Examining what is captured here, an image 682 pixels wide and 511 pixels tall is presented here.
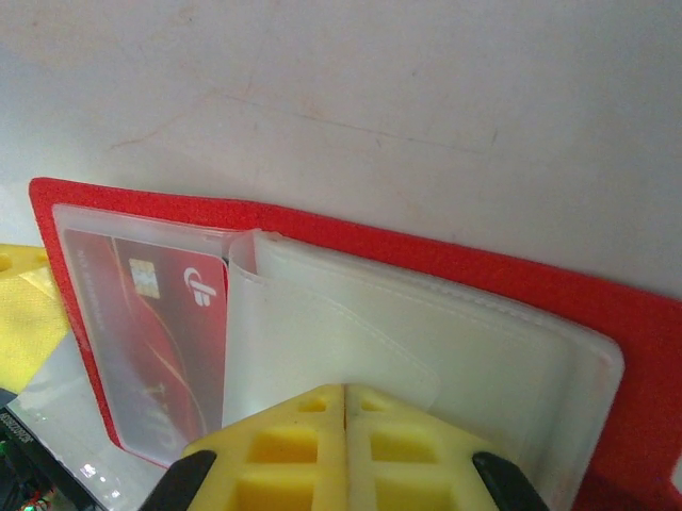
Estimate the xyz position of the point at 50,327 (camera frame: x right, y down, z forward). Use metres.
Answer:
(-0.108, 0.027, 0.156)

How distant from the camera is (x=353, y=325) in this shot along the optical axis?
3.42 inches

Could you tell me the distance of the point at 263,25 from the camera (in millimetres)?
81

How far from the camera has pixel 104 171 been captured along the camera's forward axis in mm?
130

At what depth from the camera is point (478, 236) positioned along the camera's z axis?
0.071 metres

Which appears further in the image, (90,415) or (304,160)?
(90,415)

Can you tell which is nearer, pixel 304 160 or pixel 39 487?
pixel 304 160

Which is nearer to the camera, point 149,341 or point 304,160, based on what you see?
point 304,160

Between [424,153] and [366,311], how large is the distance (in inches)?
1.29

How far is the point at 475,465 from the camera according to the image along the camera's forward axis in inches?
2.40

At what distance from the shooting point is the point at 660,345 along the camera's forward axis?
2.39 inches

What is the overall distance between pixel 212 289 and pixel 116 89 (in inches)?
2.46

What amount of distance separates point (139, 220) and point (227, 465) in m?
0.068

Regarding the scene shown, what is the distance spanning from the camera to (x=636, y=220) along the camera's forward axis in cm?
5.8

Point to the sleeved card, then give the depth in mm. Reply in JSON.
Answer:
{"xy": [161, 331], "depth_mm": 117}

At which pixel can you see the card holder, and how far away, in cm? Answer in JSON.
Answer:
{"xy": [480, 272], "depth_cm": 7.3}

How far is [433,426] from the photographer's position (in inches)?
2.84

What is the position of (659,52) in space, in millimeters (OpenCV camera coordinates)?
(39, -25, 51)

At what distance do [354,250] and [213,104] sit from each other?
0.047m
